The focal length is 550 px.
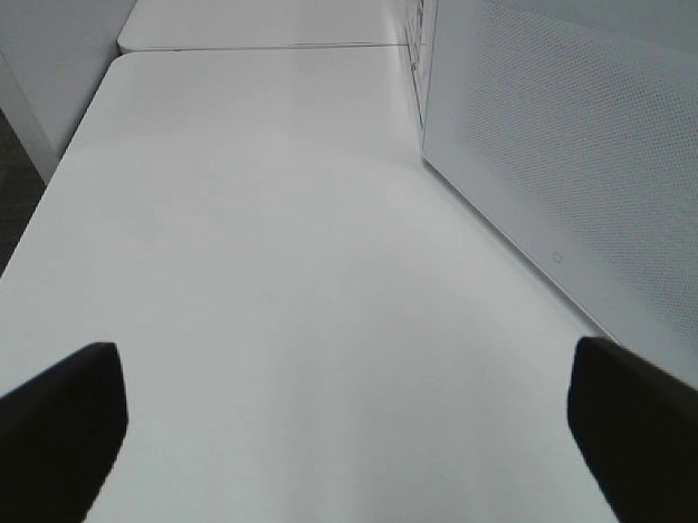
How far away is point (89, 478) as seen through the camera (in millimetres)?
107

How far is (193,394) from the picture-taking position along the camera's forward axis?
36.8 cm

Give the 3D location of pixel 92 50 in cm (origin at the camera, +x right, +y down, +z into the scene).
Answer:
(-29.4, -24.2, 62.5)

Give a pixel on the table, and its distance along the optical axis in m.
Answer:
[285, 215], 0.475 m

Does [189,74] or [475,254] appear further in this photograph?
[189,74]

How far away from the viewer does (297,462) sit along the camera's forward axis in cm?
33.6

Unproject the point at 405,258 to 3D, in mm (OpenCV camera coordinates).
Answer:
(45, -3, 438)

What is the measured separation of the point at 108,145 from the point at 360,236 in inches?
11.26

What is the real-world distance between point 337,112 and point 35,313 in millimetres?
332

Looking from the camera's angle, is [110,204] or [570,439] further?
[110,204]

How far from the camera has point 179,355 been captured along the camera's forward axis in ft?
1.271

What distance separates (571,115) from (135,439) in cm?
32.9

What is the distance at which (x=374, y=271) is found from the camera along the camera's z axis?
430mm

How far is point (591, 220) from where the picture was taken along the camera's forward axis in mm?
348

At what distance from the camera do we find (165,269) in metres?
0.441

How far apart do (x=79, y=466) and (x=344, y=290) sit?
0.320 m

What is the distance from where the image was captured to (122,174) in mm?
521

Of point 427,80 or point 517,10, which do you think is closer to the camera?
point 517,10
